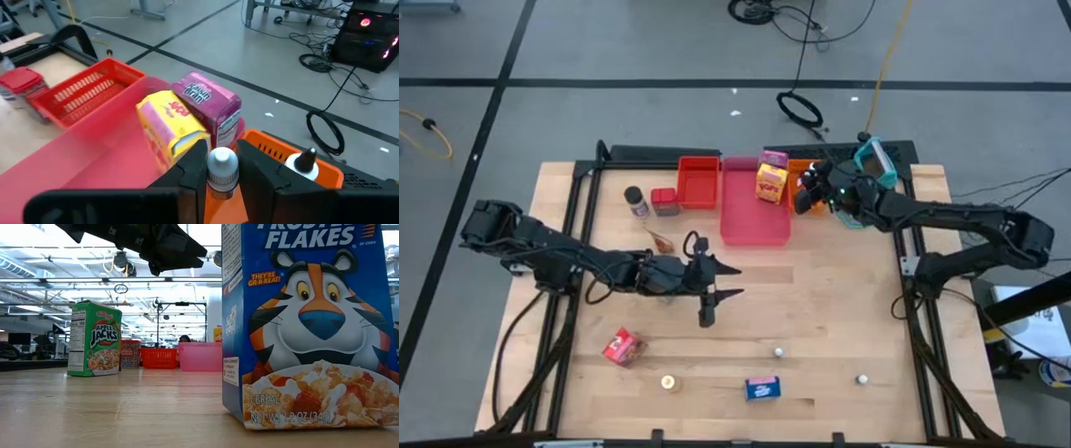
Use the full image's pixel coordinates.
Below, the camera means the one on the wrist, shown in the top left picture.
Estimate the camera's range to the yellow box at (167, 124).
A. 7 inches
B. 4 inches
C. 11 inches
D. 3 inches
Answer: A.
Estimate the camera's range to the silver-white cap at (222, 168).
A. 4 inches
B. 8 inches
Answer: A.
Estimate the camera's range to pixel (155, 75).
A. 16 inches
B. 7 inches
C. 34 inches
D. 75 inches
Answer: D.
